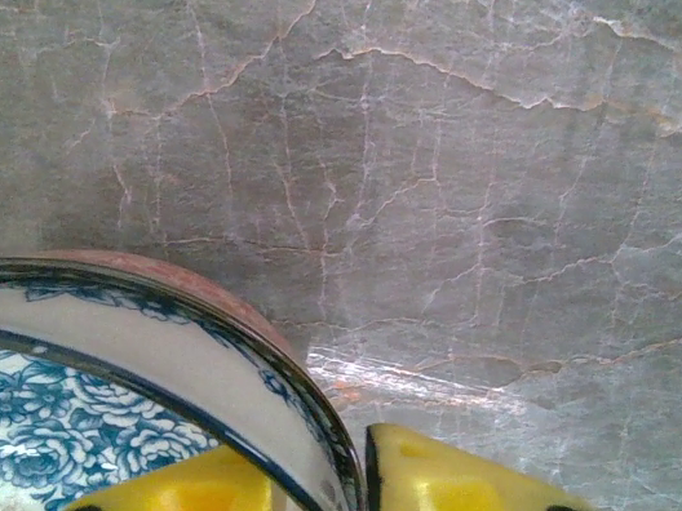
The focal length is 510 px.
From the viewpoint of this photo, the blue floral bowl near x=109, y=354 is 6.1 centimetres away.
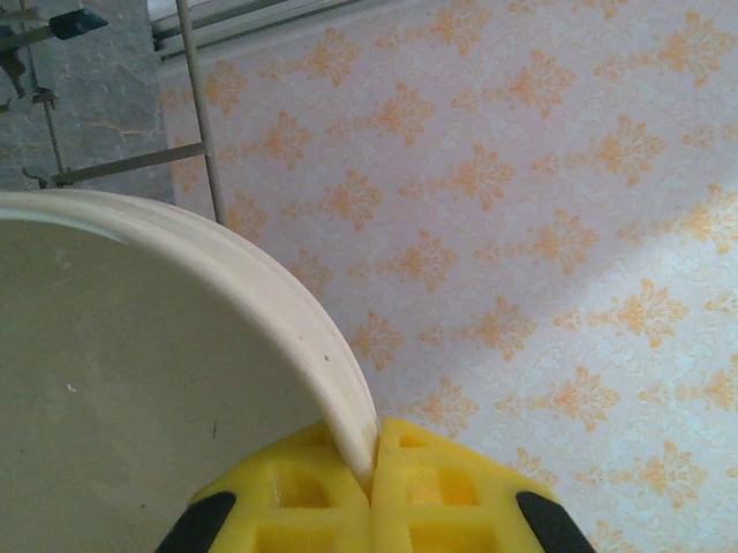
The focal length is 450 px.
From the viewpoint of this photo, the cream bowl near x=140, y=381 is 11.9 centimetres away.
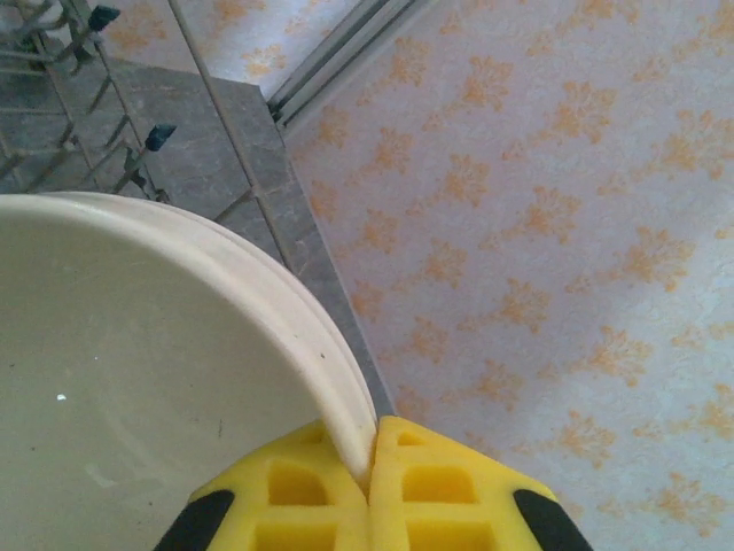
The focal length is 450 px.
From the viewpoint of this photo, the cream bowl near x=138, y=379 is 12.2 centimetres away.
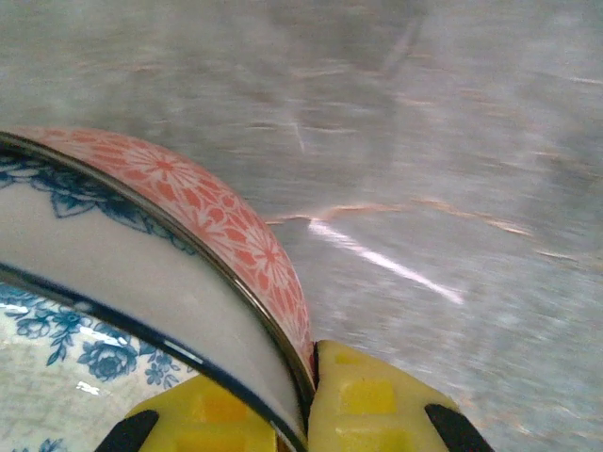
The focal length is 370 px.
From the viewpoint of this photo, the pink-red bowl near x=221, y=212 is 7.4 centimetres away.
